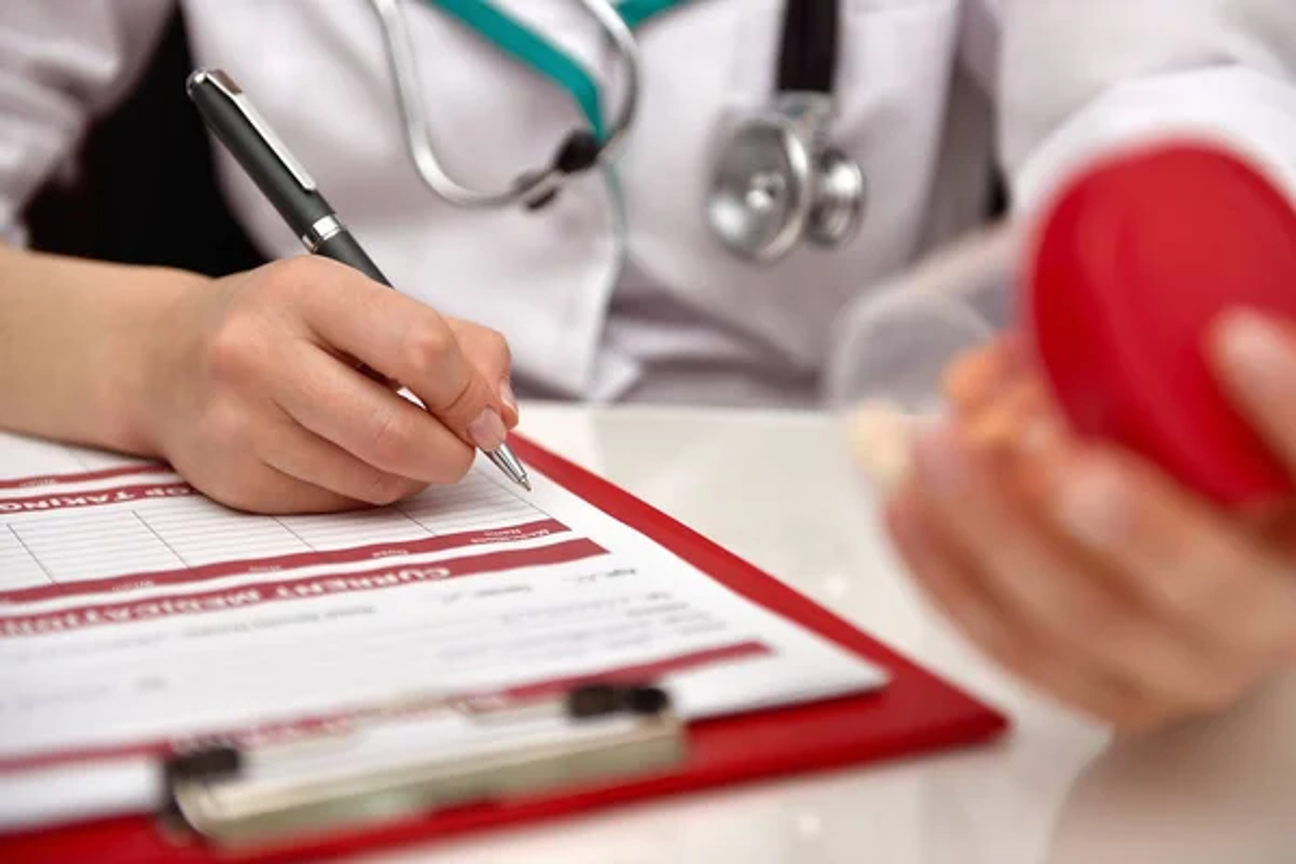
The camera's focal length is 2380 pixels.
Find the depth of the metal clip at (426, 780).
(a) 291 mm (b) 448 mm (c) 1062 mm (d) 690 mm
b
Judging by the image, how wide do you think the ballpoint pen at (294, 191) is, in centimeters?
1.2 cm
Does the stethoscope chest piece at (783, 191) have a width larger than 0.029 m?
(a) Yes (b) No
a
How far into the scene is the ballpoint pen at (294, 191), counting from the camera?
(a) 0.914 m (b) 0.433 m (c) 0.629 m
c
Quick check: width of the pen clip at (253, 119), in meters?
0.004 m
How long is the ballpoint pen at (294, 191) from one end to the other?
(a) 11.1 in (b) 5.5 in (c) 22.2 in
b
